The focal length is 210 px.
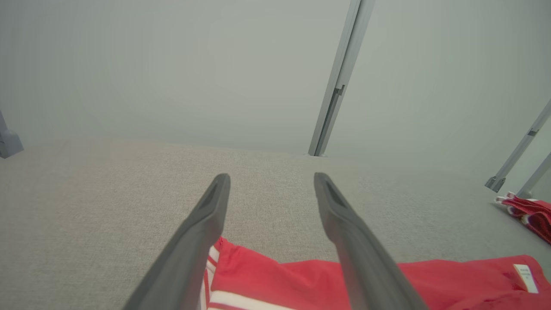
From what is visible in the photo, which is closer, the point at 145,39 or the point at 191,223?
the point at 191,223

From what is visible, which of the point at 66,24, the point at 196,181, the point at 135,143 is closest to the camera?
the point at 196,181

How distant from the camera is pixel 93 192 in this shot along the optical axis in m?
0.264

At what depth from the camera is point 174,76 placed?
606 millimetres

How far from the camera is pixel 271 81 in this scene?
2.164ft

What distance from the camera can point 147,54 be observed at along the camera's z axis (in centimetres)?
56.7

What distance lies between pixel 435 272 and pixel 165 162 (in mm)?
399

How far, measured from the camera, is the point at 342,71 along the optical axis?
0.696 m

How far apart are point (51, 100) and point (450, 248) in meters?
0.962

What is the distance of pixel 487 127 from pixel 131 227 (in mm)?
1262

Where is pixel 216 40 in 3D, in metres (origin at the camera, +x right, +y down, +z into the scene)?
(-0.160, -0.302, 0.580)

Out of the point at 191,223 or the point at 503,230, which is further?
the point at 503,230

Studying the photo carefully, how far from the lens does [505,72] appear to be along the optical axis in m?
0.758

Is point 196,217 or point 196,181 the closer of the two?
point 196,217

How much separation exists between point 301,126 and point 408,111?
41.6cm

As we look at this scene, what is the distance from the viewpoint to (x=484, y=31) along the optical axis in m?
0.677

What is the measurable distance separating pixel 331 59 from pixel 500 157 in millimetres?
1007

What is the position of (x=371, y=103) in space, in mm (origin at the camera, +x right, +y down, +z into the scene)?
(350, -169, 758)

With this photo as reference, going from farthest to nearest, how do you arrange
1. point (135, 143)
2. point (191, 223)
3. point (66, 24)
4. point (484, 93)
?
point (484, 93) → point (66, 24) → point (135, 143) → point (191, 223)

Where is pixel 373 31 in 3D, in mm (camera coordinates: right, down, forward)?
(307, -368, 646)

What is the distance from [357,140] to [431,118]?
0.305 metres

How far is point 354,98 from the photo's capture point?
744 mm

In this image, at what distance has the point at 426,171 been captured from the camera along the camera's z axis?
514 mm
